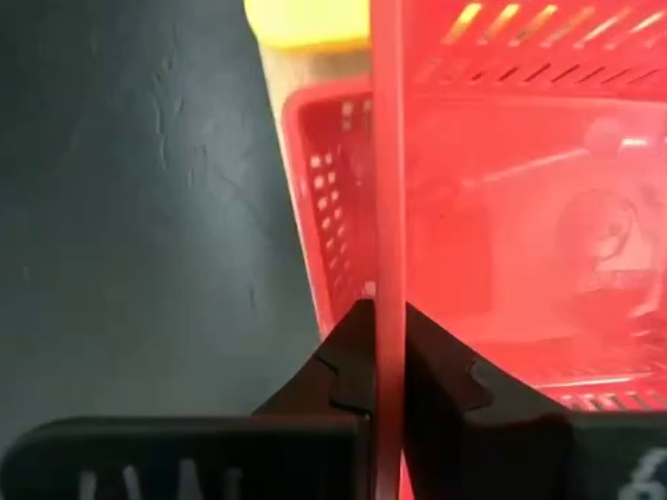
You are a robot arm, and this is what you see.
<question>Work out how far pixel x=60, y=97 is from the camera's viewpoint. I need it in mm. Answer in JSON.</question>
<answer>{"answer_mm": 236}</answer>
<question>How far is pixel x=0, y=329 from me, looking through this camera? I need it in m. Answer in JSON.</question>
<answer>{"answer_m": 0.255}</answer>
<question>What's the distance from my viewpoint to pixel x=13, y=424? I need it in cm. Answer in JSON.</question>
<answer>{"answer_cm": 26.3}</answer>
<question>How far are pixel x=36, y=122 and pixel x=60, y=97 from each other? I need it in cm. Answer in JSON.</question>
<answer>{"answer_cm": 1.8}</answer>
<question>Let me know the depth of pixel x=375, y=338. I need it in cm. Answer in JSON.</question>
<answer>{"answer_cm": 8.0}</answer>
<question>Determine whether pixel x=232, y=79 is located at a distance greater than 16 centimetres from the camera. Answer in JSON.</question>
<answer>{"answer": true}</answer>
